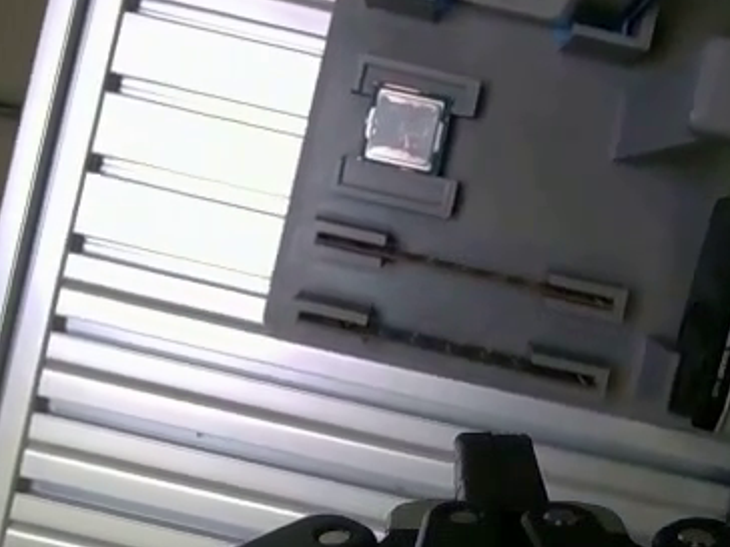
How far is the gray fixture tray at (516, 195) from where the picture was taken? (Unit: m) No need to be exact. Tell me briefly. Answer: Depth: 0.36 metres.
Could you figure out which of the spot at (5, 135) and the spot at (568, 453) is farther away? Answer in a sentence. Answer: The spot at (5, 135) sits farther back.
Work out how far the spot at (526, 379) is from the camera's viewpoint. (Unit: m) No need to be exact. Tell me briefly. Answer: 0.37 metres from the camera.
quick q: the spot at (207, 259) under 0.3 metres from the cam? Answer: No.
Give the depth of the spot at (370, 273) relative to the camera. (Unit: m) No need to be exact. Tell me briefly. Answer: Roughly 0.37 metres from the viewpoint.
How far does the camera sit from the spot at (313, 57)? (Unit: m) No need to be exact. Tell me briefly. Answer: 0.37 metres, roughly.
